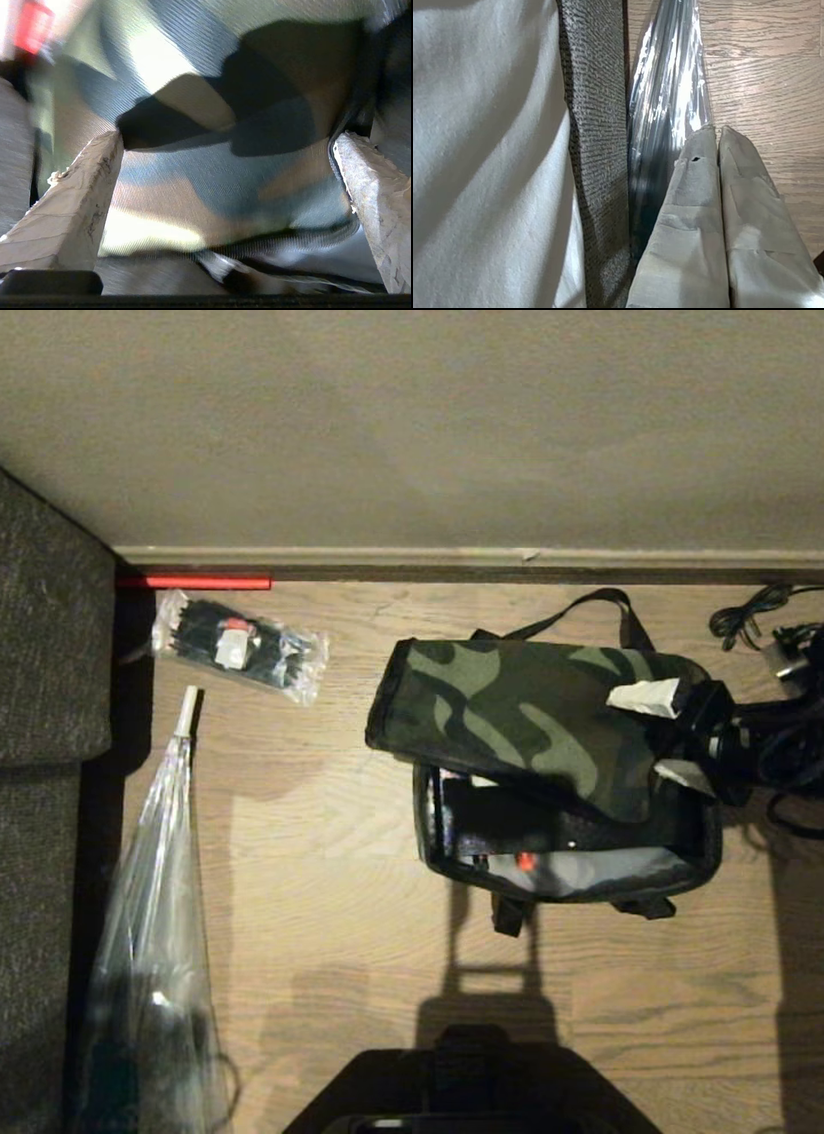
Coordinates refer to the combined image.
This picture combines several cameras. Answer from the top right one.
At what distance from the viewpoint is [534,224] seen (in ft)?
0.73

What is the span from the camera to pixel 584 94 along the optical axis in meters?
0.32

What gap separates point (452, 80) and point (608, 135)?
227 millimetres

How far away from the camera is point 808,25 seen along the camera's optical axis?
0.55 m

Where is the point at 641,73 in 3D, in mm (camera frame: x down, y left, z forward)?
(-110, -33, 578)

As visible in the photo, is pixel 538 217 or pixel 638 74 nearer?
pixel 538 217

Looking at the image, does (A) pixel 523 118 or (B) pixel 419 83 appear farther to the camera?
(A) pixel 523 118

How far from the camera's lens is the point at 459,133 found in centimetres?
17.1

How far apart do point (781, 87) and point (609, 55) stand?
11.48 inches

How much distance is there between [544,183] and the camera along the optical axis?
232 millimetres

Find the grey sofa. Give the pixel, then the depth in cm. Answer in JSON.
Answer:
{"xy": [591, 116], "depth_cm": 33.0}

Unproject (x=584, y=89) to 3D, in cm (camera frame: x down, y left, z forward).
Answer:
(-4.7, 2.4, 31.5)

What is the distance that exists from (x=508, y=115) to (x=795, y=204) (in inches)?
20.19

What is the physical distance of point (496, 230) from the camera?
0.638 feet

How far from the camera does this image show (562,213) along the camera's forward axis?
255 mm

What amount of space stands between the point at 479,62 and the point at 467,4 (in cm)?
2.4

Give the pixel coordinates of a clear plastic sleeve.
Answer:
(668, 71)

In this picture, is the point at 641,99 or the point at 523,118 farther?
the point at 641,99

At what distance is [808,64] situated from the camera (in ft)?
1.84
